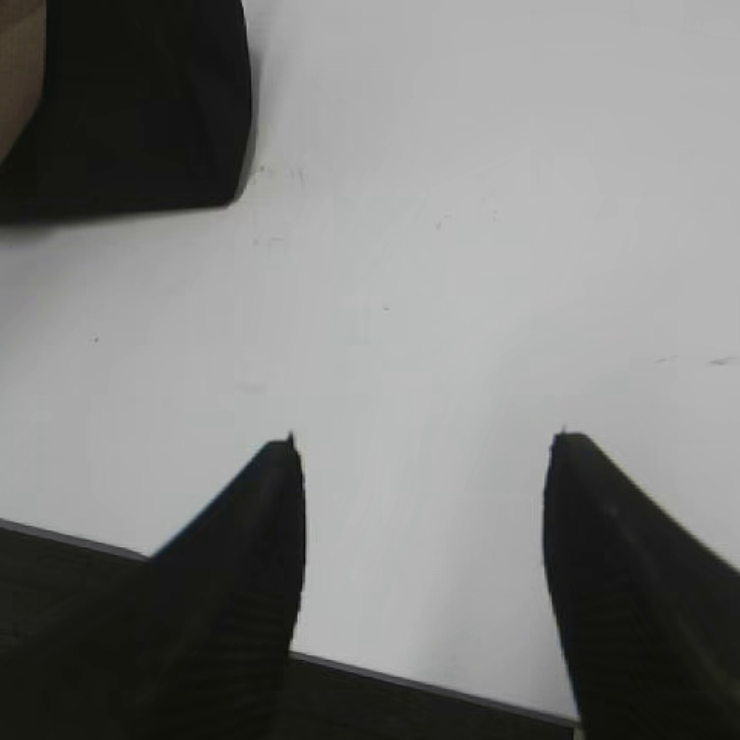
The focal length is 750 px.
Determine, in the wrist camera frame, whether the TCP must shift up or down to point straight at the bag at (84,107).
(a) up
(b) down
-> a
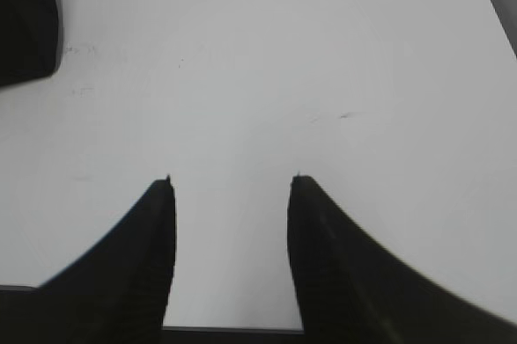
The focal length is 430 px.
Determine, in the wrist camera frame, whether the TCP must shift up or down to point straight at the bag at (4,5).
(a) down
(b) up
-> b
